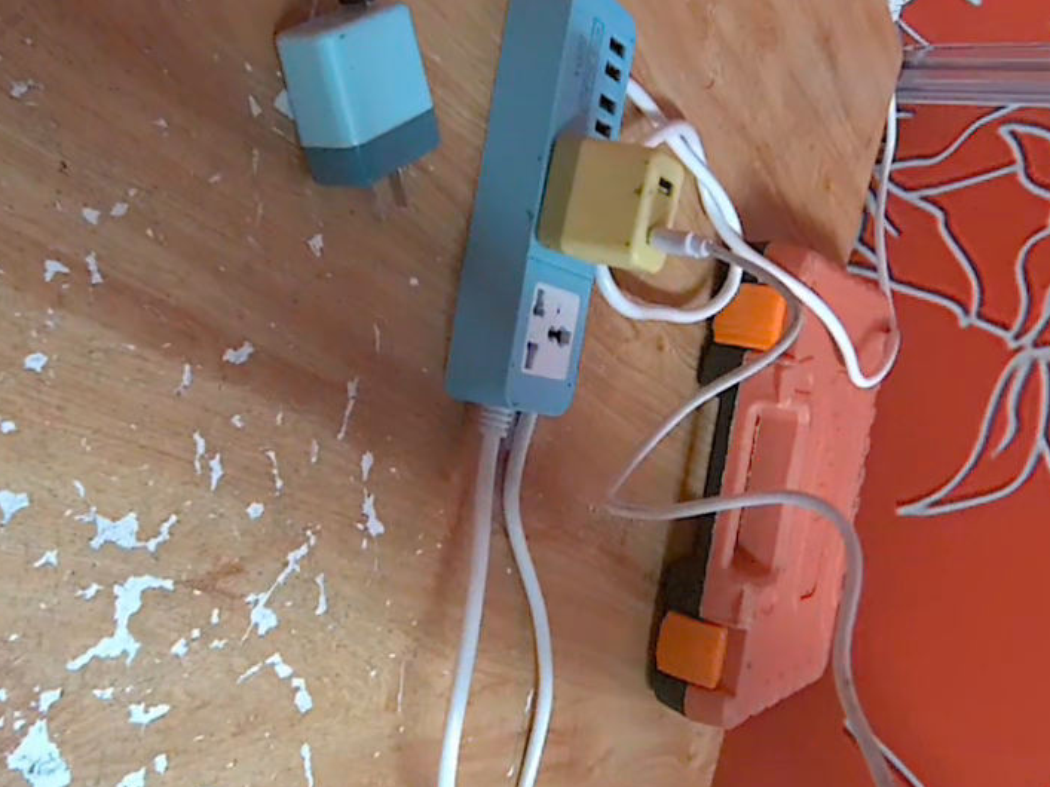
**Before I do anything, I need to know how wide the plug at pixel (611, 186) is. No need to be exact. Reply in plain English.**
The real width of the plug at pixel (611, 186) is roughly 5 centimeters.

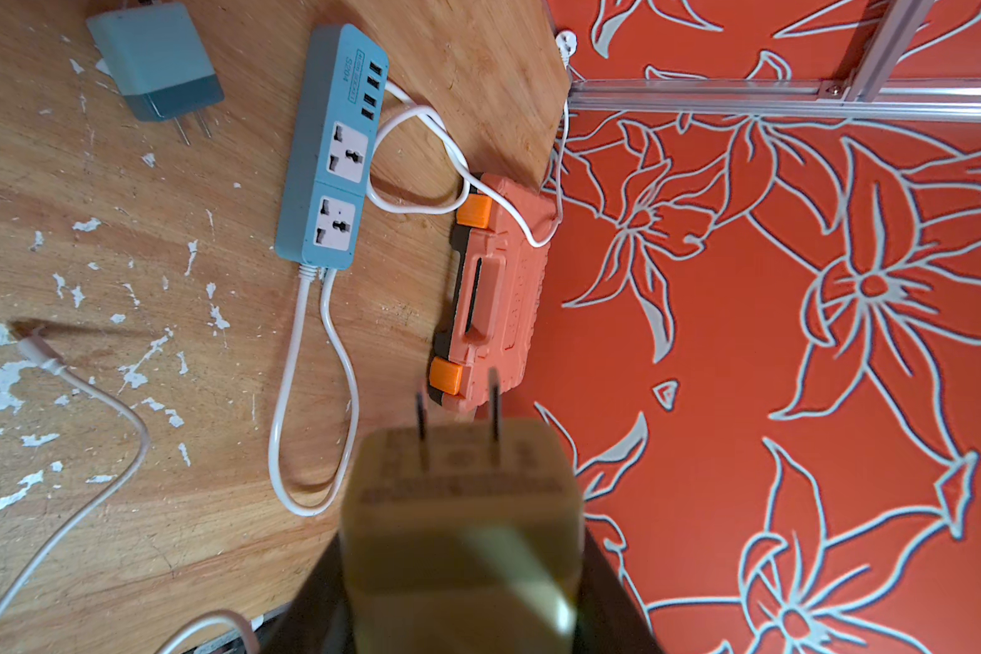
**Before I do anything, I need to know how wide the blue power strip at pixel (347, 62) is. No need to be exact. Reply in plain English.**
The real width of the blue power strip at pixel (347, 62) is roughly 6 centimeters.

